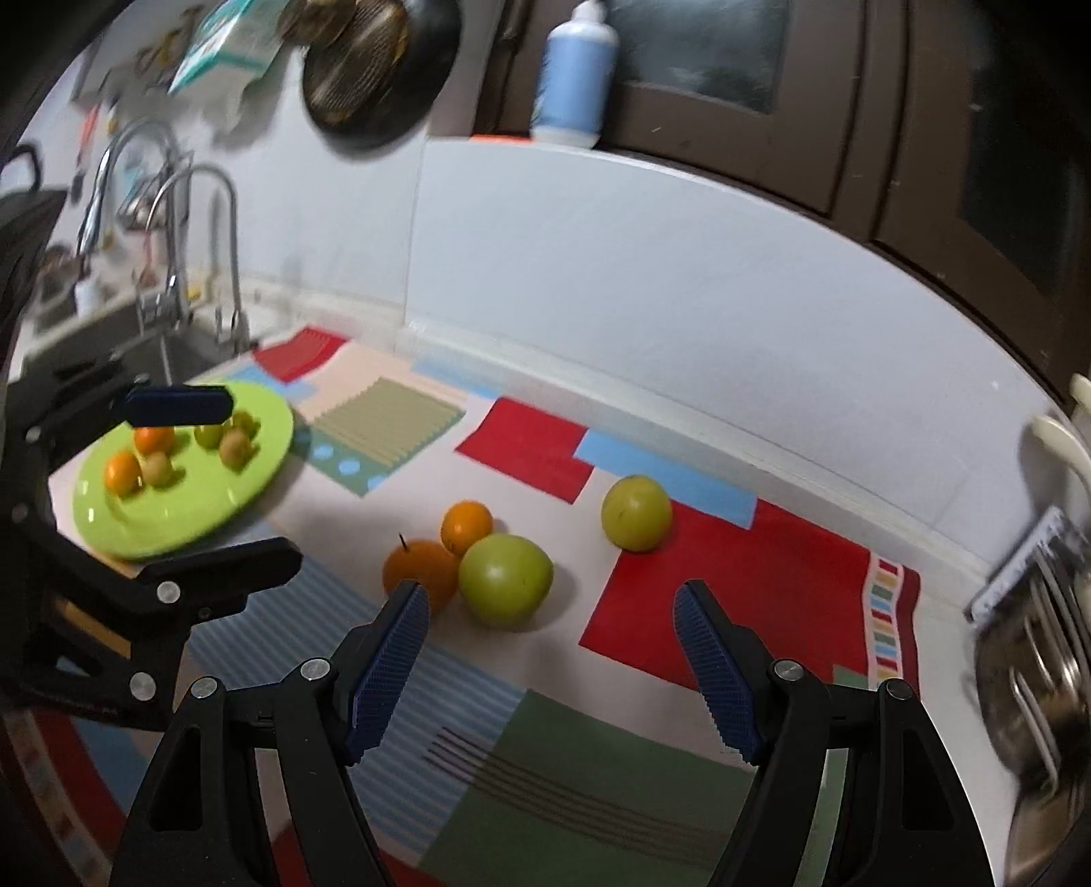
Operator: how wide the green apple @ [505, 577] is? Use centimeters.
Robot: Approximately 4.5 cm.
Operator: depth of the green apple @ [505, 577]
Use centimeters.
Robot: Roughly 19.6 cm from the viewpoint.
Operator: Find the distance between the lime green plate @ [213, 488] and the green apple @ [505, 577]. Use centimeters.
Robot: The distance is about 22.8 cm.
